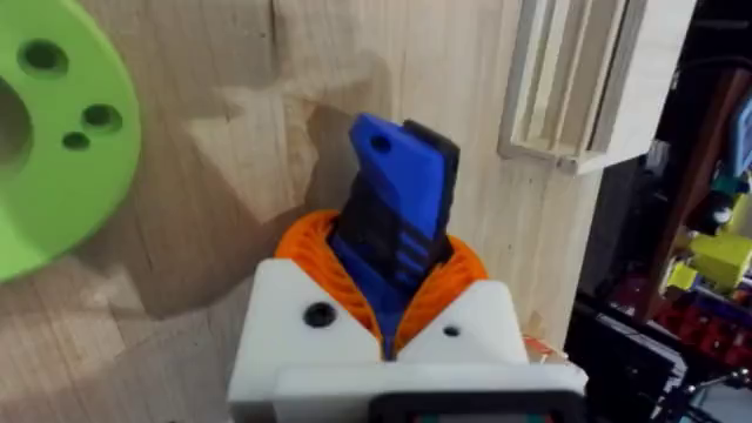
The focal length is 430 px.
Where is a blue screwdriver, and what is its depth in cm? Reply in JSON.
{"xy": [397, 212], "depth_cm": 16.7}
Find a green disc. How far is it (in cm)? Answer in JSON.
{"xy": [53, 140], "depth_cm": 11.4}
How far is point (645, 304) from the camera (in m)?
1.10
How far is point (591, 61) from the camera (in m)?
0.24
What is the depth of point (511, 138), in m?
0.27
